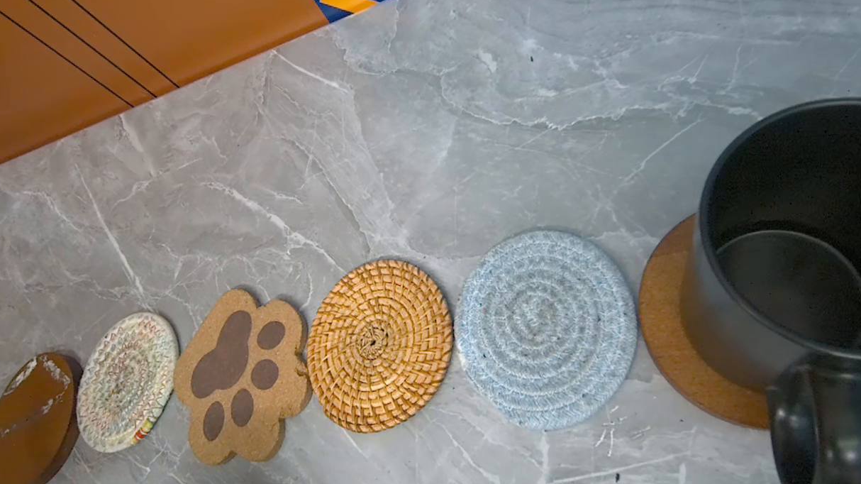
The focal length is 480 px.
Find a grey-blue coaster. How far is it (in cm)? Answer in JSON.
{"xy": [547, 330], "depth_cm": 27.3}
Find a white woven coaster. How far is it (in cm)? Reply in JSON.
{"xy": [128, 383], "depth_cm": 38.7}
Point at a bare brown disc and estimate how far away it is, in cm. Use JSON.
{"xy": [34, 422], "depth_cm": 40.9}
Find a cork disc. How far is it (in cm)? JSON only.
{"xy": [686, 369], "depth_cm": 23.6}
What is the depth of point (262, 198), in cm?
40.6
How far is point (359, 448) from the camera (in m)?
0.30
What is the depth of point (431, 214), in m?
0.34
